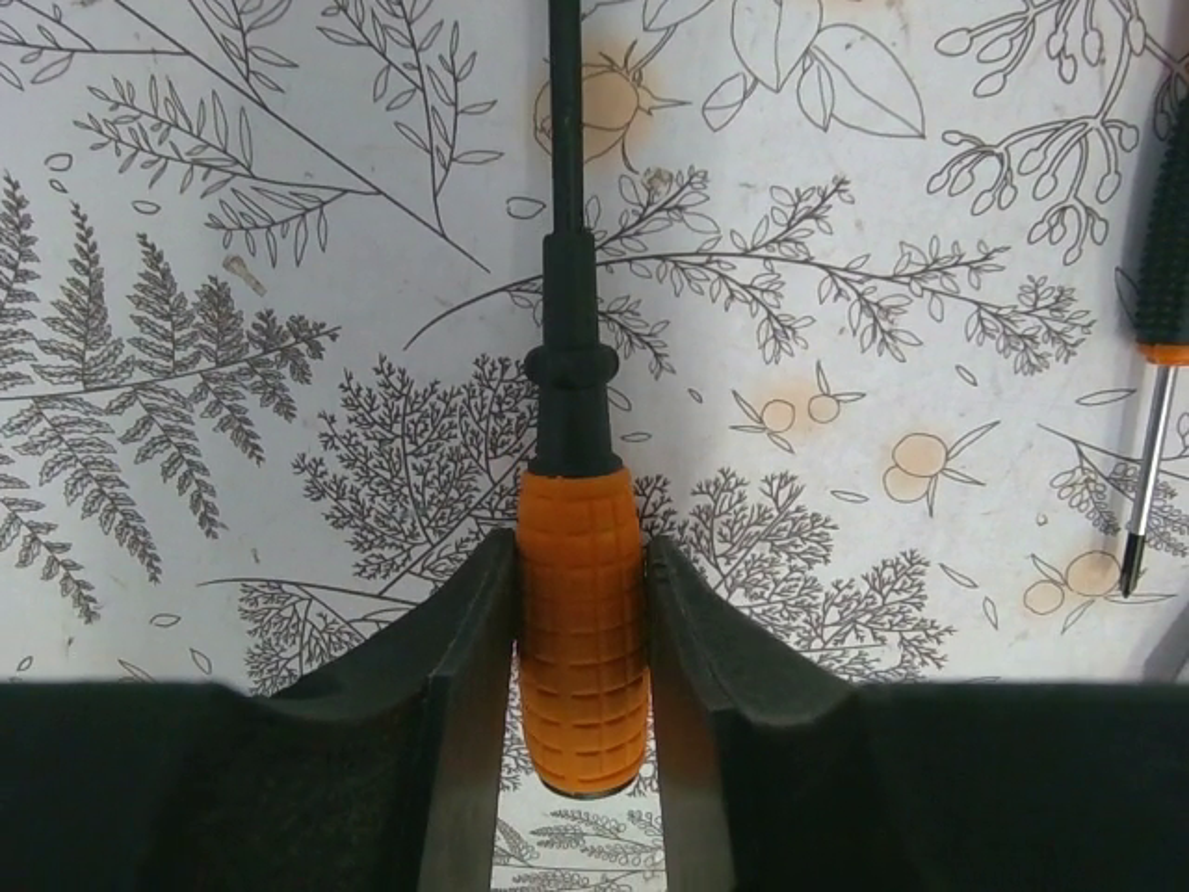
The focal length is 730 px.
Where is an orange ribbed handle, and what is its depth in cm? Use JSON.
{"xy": [584, 660], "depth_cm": 12.8}
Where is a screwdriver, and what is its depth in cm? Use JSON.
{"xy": [1162, 305], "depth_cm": 12.7}
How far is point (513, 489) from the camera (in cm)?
14.9
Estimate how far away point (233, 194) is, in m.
0.13
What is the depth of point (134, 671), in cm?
16.4
